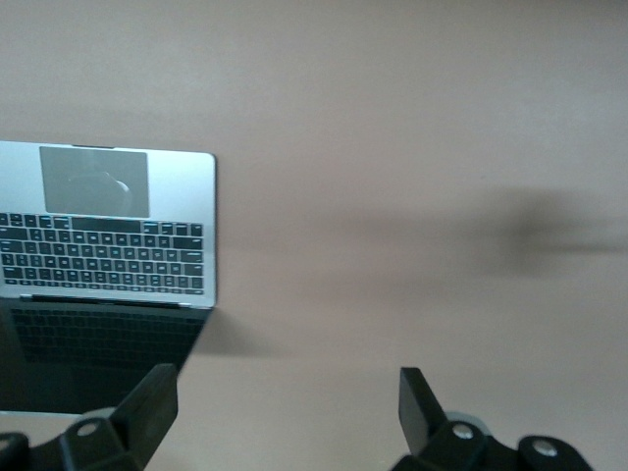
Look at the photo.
1. I need to point straight at the laptop at (105, 225). How much left/right, how much up/down, in centimetres?
left by 26.5 centimetres and up by 3.6 centimetres
2. The laptop at (105, 225) — how far ahead of the fingertips along the approach axis, in centimetres?
34.4 centimetres
